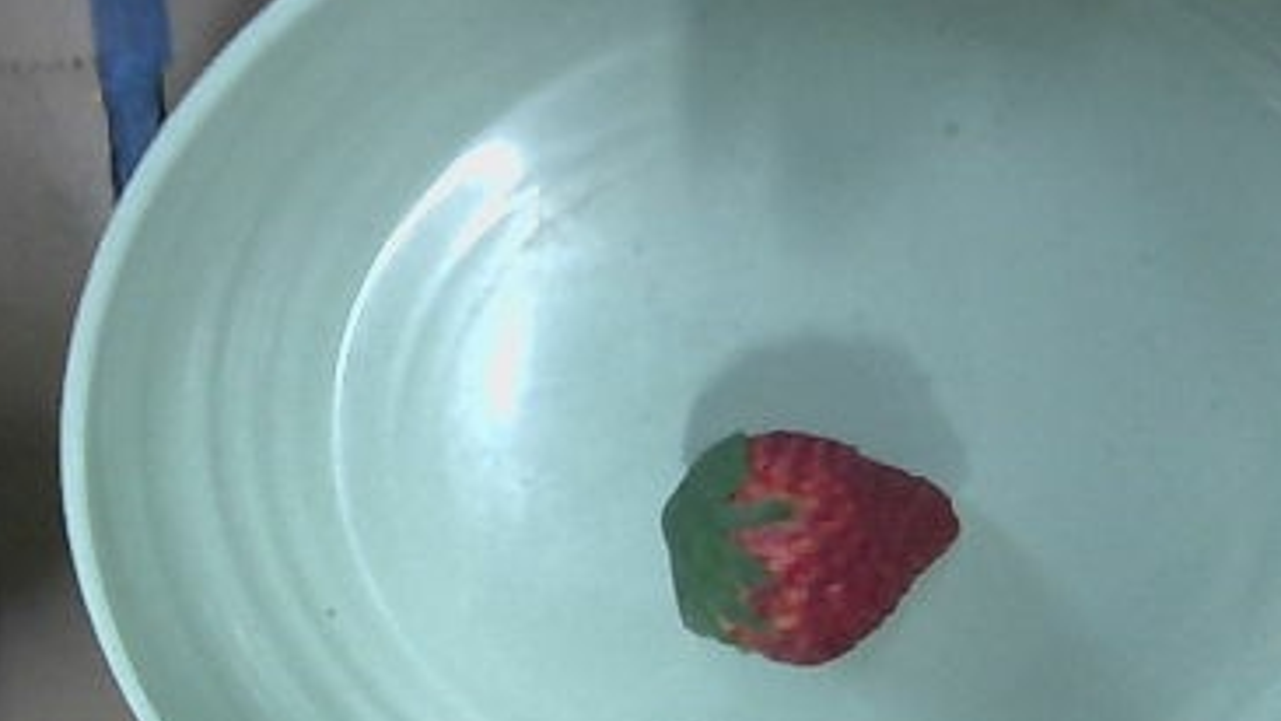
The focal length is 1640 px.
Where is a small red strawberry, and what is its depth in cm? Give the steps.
Location: (799, 537)
Endpoints: (674, 496), (902, 595)
Size in pixels = √((902 − 674)² + (595 − 496)²) = 249 px
Actual size ≈ 3.2 cm
Depth = focal length × actual size ÷ size in pixels = 1640 × 3.2 ÷ 249 = 21.1 cm
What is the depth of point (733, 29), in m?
0.188
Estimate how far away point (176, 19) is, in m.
0.202
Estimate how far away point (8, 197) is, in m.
0.218
